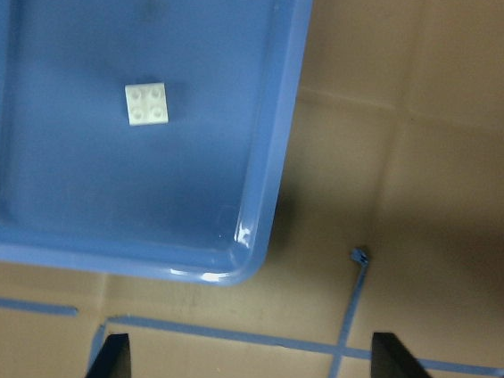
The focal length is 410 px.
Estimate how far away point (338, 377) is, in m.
0.426
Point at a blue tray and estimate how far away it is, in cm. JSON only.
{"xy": [59, 184], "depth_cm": 36.4}
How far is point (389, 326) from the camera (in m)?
0.422
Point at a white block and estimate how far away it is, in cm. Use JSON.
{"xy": [145, 100], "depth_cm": 34.1}
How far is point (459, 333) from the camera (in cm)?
43.2
